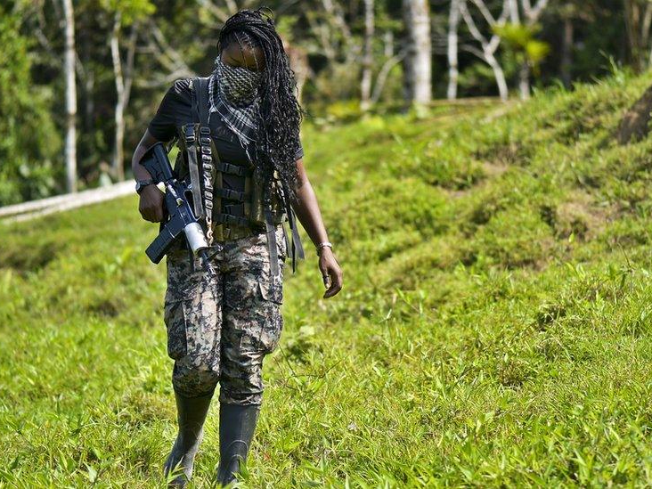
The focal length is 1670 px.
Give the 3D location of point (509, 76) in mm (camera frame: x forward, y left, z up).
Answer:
(58311, -6407, 5893)

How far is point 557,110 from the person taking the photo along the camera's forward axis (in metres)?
16.5

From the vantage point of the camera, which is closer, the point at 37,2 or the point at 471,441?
the point at 471,441

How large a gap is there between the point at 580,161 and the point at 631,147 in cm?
56

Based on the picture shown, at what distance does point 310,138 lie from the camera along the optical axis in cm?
2573

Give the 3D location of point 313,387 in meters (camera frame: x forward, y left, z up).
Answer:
(9.46, 0.07, -0.81)

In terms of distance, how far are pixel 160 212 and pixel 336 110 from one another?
75.1 ft

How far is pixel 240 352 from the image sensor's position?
301 inches

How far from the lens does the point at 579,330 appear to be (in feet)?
29.6

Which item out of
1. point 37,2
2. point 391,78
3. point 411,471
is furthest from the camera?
point 391,78

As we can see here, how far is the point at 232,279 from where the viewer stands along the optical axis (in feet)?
25.5

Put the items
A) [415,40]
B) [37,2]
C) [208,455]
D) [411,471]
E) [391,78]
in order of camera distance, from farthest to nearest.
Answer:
[391,78]
[37,2]
[415,40]
[208,455]
[411,471]

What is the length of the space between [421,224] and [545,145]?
148cm

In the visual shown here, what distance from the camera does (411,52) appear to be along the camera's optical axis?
24.1m

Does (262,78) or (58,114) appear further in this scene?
(58,114)

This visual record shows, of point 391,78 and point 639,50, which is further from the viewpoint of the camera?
point 391,78

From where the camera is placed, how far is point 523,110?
1772 cm

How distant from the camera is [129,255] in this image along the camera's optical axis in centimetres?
1786

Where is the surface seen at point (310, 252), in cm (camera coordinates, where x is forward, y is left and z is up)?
(1654, 15, -8)

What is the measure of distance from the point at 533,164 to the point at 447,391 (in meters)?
6.48

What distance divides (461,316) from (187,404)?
3106mm

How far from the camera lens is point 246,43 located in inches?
308

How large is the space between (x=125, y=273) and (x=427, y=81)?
920cm
